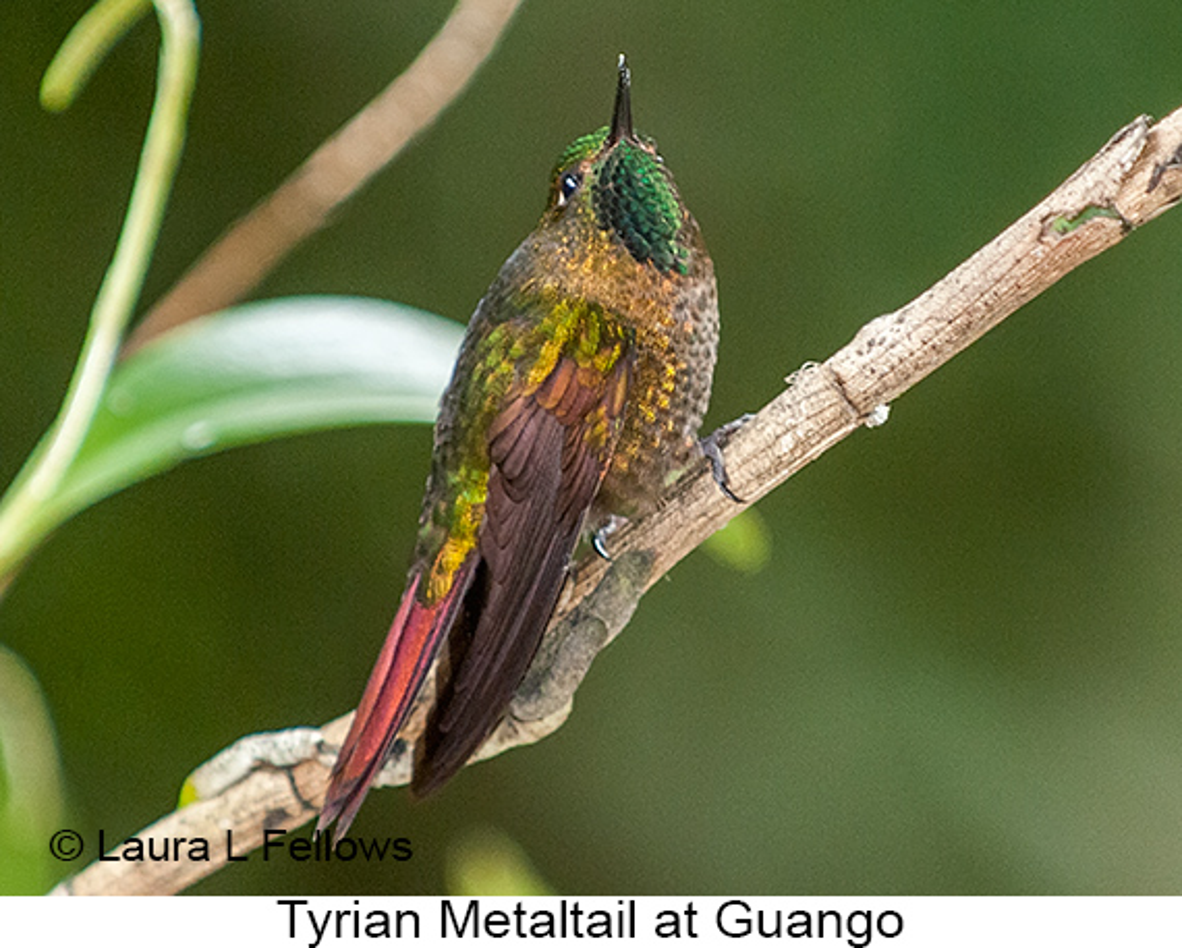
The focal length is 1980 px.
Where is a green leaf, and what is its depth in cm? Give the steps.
Location: (260, 384)
Edges: (40, 513), (459, 326)
Apparent span = sqrt((459 - 40)^2 + (513 - 326)^2) = 459 px
Physical span: about 4.9 cm
Distance = focal length * physical span / apparent span = 1980 * 4.9 / 459 = 21.1 cm
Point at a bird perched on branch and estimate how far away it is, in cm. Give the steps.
Location: (542, 442)
Edges: (343, 828), (623, 57)
Apparent span = sqrt((623 - 343)^2 + (828 - 57)^2) = 820 px
Physical span: about 8.9 cm
Distance = focal length * physical span / apparent span = 1980 * 8.9 / 820 = 21.5 cm
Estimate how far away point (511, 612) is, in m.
0.202
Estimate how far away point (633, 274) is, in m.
0.221
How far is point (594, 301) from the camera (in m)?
0.219
